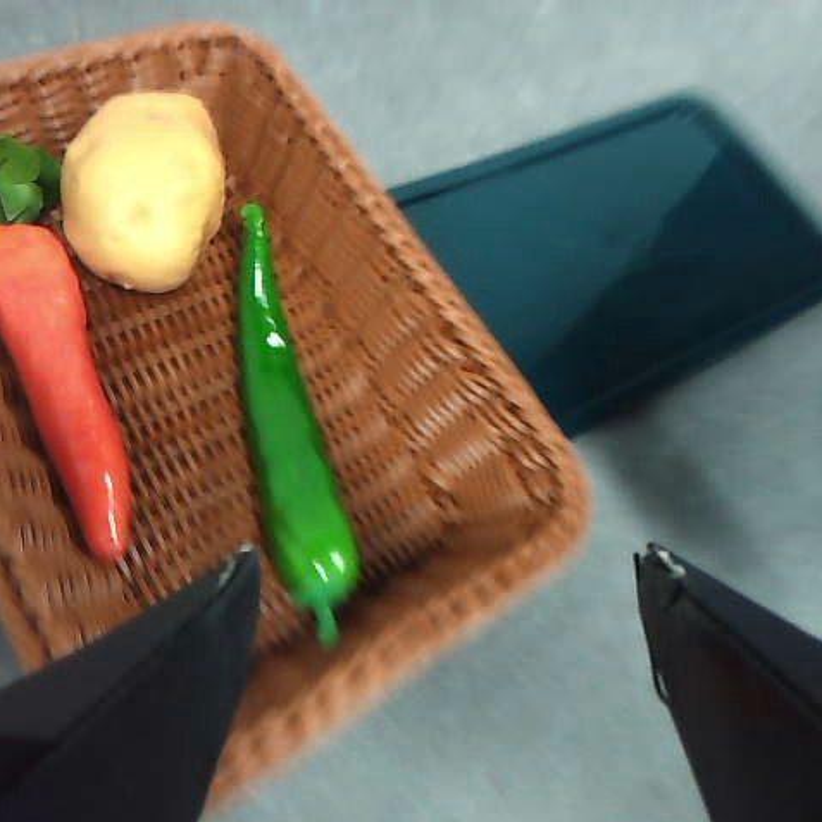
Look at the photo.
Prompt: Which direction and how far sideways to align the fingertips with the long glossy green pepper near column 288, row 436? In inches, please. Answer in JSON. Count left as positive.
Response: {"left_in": 2.5}

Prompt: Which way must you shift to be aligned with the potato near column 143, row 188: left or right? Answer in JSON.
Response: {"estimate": "left"}

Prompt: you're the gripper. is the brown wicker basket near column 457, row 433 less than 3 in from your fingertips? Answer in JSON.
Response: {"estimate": false}

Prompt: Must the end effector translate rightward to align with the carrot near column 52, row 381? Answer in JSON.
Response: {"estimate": false}

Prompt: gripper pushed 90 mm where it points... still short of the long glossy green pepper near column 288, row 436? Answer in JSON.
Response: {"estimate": true}

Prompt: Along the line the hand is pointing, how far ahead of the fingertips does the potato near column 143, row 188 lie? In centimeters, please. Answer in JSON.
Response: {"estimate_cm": 20.8}

